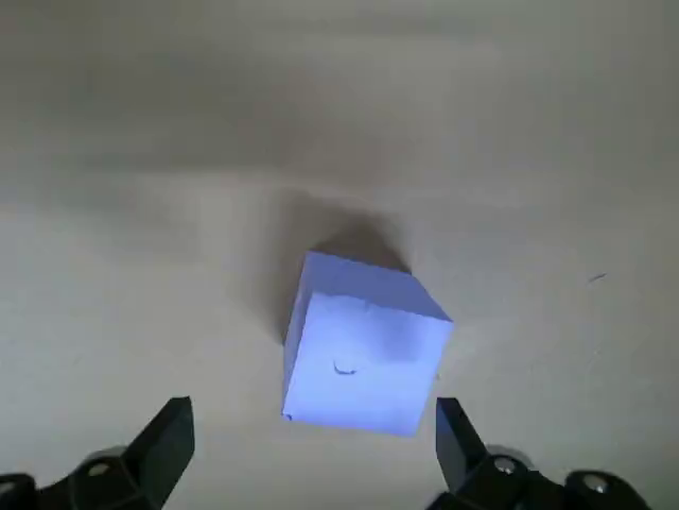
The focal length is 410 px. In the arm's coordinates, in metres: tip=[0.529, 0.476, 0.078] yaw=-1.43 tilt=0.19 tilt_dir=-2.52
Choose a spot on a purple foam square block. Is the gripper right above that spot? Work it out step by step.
Purple foam square block: at (368, 334)
Going straight down, the gripper lands at: (317, 380)
Offset right in the image: about 0.021 m
Offset up in the image: about 0.019 m
Image right, in the arm's axes = (cos(yaw), sin(yaw)) = (cos(-1.43), sin(-1.43)) = (0.140, -0.990)
Image up, in the arm's axes = (-sin(yaw), cos(yaw)) = (0.990, 0.140)
Move = offset right * image right + offset up * image up = 0.021 * (0.140, -0.990) + 0.019 * (0.990, 0.140) = (0.022, -0.018) m
Goal = tip + move = (0.529, 0.476) + (0.022, -0.018) = (0.551, 0.458) m
Length of the move = sqrt(0.022^2 + (-0.018)^2) = 0.028 m
Lined up (within 0.02 m)? 0.028 >= 0.02, so no
